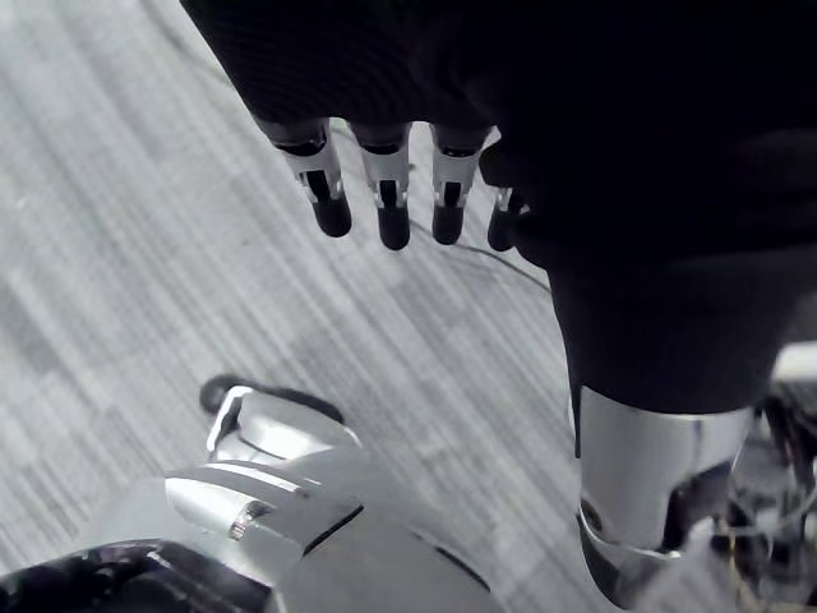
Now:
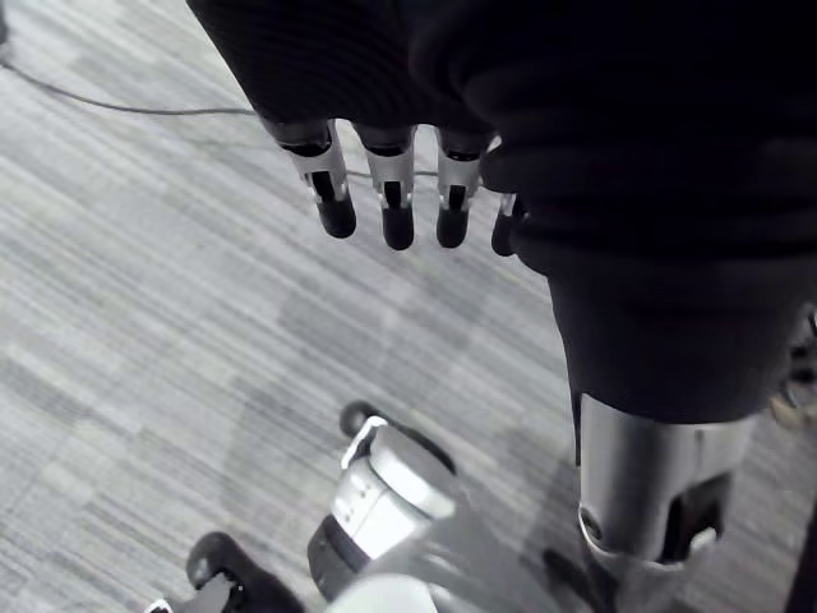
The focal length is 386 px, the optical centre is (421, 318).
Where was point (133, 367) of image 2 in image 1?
[129, 339]
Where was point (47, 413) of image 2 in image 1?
[23, 355]
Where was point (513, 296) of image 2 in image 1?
[528, 403]
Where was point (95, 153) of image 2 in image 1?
[178, 112]
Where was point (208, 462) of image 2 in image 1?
[164, 467]
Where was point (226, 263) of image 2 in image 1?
[263, 268]
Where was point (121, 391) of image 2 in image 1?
[107, 360]
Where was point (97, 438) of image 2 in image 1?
[62, 401]
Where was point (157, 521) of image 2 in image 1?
[88, 510]
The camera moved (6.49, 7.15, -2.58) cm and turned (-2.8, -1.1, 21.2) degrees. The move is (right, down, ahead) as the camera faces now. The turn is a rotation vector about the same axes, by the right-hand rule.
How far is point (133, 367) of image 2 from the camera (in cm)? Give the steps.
Match in image 1: (129, 339)
Lens distortion: small
Without the rotation = (129, 339) rotated by (2.8, 1.1, -21.2) degrees = (166, 421)
Disparity in y = 421 − 367 = 54 px
Pixels from centre = 421 − 318 = 103 px
Depth = (focal length × move down − pixels from centre × move ahead) ÷ disparity = (386 × 7.15 − 103 × (-2.58)) ÷ 54 = (2759.9 − (-265.74)) ÷ 54 = 3025.64 ÷ 54 = 56.0 cm
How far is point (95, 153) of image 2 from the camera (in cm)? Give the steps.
Match in image 1: (178, 112)
Lens distortion: small
Without the rotation = (178, 112) rotated by (2.8, 1.1, -21.2) degrees = (121, 193)
Disparity in y = 193 − 153 = 40 px
Pixels from centre = 193 − 318 = -125 px
Depth = (focal length × move down − pixels from centre × move ahead) ÷ disparity = (386 × 7.15 − (-125) × (-2.58)) ÷ 40 = (2759.9 − 322.5) ÷ 40 = 2437.4 ÷ 40 = 60.9 cm
